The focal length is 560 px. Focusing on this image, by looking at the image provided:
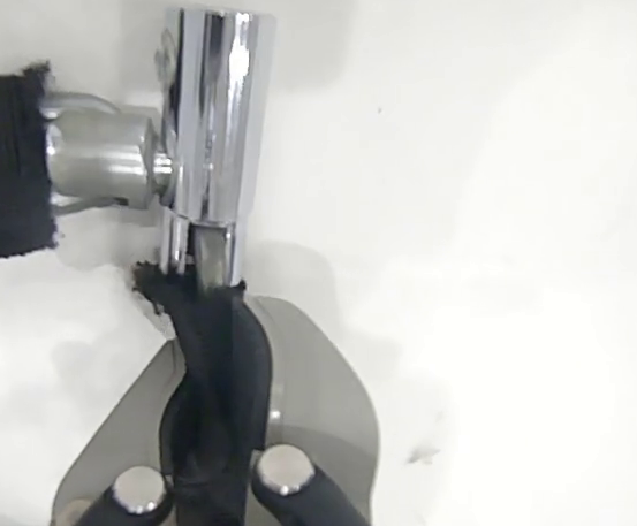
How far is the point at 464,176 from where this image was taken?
12.9 centimetres

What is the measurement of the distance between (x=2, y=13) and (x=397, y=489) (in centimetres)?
15.9

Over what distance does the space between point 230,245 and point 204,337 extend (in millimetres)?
19

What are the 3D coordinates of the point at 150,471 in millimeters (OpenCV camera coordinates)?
(-27, 33, 80)

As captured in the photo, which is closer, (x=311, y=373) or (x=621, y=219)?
(x=311, y=373)

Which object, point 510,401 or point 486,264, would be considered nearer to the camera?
point 486,264

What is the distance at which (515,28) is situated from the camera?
118 mm

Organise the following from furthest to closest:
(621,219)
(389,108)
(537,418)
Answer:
(537,418)
(621,219)
(389,108)

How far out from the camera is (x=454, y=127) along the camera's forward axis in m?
0.12

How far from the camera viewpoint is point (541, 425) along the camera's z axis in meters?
0.17

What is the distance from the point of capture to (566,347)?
15.4 centimetres

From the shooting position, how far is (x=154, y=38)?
0.10m

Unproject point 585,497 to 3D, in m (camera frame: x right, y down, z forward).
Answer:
(0.086, 0.077, 0.184)

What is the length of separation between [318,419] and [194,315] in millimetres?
32

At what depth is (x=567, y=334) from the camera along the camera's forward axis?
152 mm

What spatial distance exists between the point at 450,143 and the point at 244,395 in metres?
0.07

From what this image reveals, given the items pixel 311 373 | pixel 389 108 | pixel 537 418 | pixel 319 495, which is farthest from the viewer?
pixel 537 418

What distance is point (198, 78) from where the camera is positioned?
3.79 inches

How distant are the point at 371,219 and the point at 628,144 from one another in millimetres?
58

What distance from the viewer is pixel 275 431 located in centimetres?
8.9

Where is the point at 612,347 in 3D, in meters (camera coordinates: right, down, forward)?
(0.076, 0.023, 0.157)

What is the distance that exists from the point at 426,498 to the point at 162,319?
104mm

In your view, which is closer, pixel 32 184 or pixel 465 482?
pixel 32 184
